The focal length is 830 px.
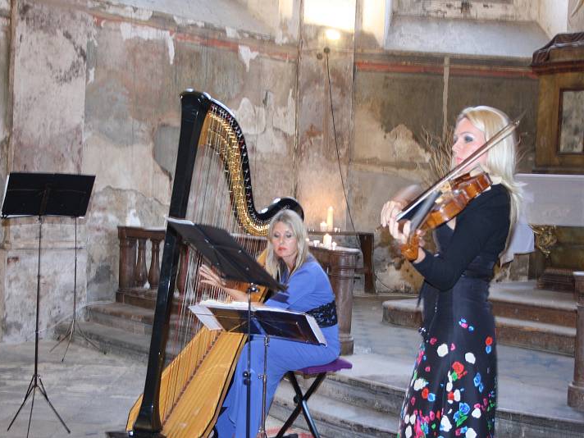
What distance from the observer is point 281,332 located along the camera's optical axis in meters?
3.65

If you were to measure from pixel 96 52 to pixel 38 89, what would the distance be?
92 cm

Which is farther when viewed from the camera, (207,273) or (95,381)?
(95,381)

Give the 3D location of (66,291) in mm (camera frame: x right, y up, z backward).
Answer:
(-2202, -707, -8081)

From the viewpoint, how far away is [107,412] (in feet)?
18.1

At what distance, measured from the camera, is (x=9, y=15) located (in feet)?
25.4

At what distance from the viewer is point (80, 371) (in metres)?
6.65

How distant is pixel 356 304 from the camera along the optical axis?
905cm

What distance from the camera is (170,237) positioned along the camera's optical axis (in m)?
3.62

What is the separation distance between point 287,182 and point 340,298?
4.56m

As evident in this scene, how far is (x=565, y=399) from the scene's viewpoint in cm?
499

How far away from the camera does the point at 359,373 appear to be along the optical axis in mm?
5439

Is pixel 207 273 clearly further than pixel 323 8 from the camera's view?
No

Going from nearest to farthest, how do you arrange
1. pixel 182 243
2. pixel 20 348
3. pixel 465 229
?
pixel 465 229 → pixel 182 243 → pixel 20 348

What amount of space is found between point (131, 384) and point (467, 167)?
14.4 feet

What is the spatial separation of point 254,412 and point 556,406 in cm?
187

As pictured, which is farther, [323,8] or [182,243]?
[323,8]

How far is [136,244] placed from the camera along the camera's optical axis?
8641mm

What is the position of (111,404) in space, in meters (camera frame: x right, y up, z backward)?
(-1.25, -1.28, -5.71)

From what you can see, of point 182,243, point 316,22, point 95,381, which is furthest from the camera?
point 316,22

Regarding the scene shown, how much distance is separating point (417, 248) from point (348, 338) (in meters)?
3.69

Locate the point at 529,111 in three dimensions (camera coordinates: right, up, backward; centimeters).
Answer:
(297, 134, -1033)

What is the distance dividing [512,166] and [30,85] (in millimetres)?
6173
